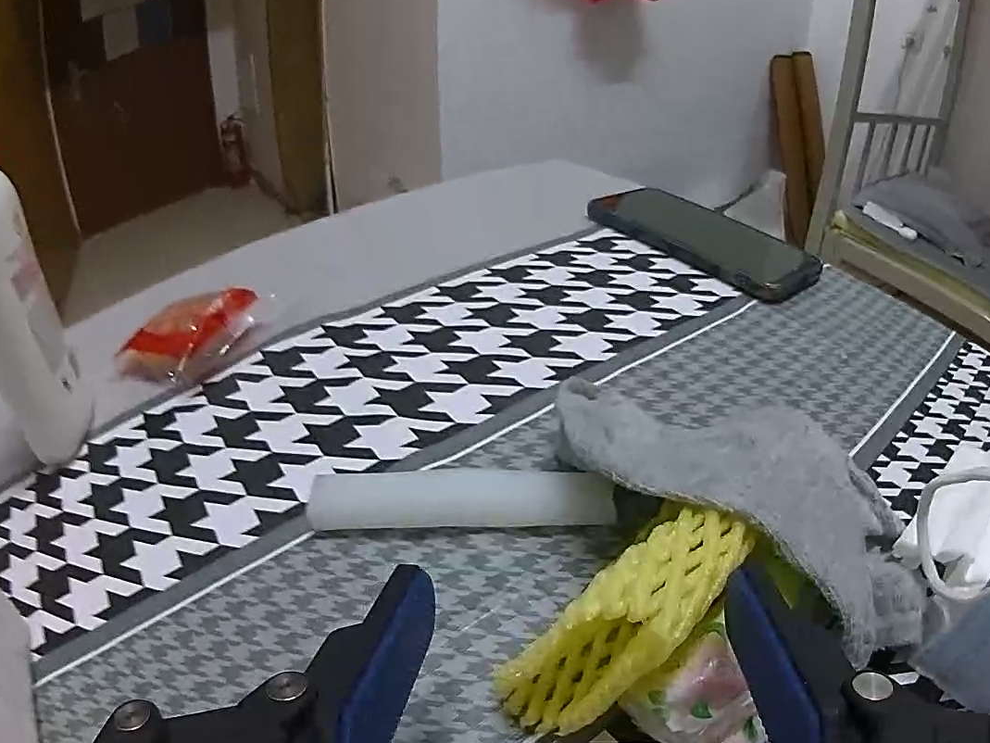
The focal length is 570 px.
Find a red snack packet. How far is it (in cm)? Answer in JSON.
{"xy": [190, 334], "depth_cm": 23.6}
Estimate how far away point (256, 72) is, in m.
2.127
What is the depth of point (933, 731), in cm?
5.9
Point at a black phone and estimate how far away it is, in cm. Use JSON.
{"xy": [702, 243], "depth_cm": 35.3}
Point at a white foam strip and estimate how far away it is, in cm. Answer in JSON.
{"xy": [462, 502], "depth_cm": 18.8}
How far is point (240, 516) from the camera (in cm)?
18.6
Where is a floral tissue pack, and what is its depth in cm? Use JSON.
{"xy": [702, 715], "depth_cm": 12.3}
